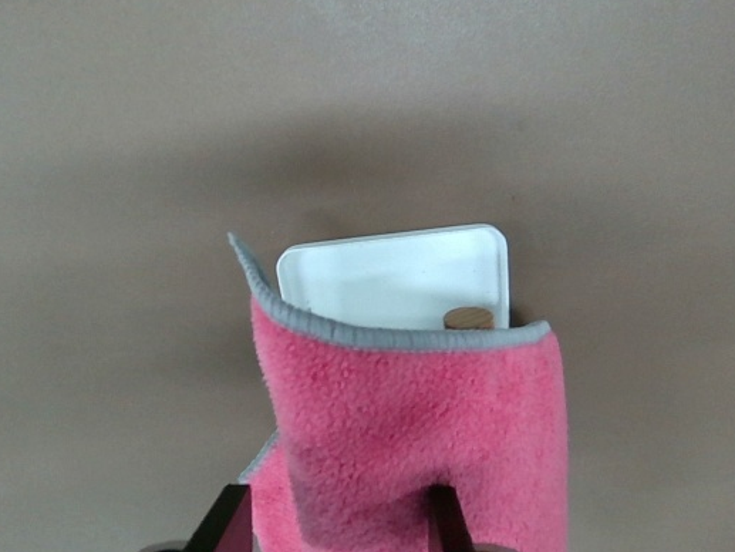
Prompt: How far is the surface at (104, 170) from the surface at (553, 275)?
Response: About 210 mm

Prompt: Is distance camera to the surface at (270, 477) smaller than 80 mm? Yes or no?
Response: No

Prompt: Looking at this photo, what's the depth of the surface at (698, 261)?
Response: About 256 mm

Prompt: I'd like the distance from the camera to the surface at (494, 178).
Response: About 244 mm

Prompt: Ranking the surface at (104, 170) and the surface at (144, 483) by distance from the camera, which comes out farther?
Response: The surface at (144, 483)

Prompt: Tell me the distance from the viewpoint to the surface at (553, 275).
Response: About 260 mm

